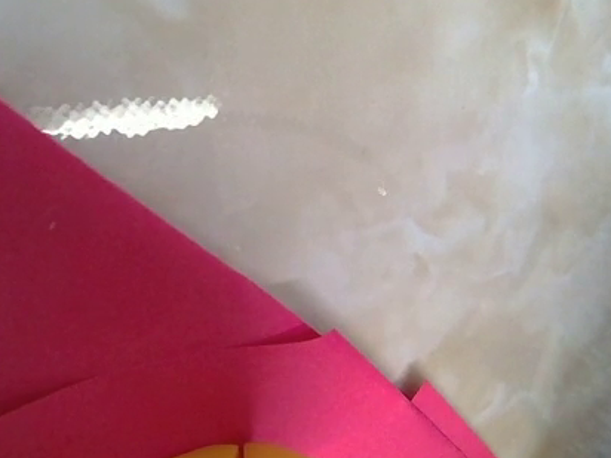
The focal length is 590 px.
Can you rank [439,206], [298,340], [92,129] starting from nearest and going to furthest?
[92,129], [298,340], [439,206]

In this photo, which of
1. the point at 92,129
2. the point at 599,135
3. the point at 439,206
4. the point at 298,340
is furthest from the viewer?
the point at 599,135

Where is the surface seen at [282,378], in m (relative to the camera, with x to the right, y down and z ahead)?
(-0.004, 0.023, 0.089)

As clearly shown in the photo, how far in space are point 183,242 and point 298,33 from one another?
0.108 ft

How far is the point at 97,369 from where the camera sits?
0.069m

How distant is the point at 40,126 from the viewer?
61 mm

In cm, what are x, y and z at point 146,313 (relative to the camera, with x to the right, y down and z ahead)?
(-2.0, 1.1, 7.2)

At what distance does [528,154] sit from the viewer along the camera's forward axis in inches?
4.94

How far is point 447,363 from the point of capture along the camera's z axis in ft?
0.404

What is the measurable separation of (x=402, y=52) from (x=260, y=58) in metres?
0.028

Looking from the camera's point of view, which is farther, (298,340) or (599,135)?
(599,135)

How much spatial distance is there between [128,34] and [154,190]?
0.061ft

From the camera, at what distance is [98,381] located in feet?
0.225

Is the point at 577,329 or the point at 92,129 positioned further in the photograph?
the point at 577,329

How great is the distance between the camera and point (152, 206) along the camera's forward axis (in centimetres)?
7.2

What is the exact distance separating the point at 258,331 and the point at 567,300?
0.097 m

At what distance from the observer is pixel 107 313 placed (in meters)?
0.068

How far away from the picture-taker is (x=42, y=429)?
0.211ft

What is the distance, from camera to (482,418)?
13.8cm

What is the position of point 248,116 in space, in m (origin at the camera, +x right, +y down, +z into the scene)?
(-0.008, -0.015, 0.079)

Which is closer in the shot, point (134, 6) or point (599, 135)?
point (134, 6)

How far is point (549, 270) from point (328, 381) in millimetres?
71
